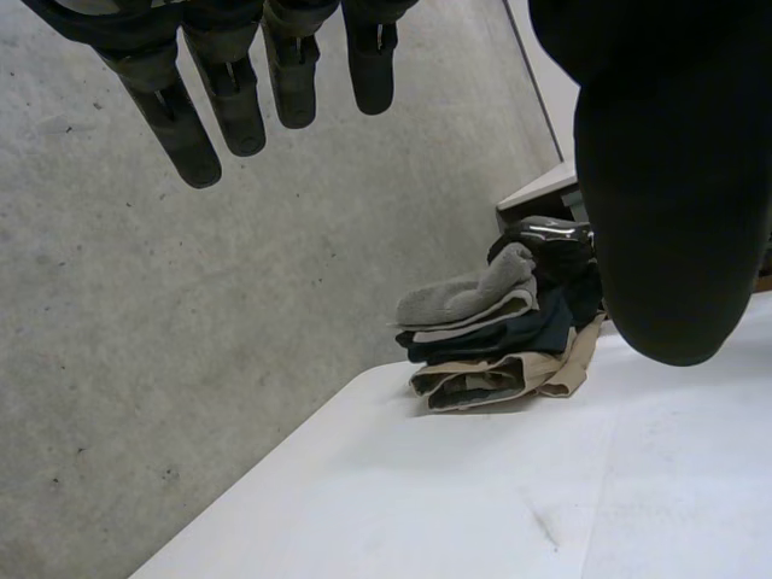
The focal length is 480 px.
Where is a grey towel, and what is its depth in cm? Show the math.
Position in the image: (462, 300)
Endpoints: (397, 307), (531, 273)
Size in the image = √((531 − 397)² + (307 − 273)²) = 138 px
Actual size ≈ 18.1 cm
Depth = focal length × actual size ÷ size in the image = 480 × 18.1 ÷ 138 = 63.0 cm
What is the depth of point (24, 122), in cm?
61.3
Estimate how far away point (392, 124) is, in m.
1.32
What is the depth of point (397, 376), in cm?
86.4
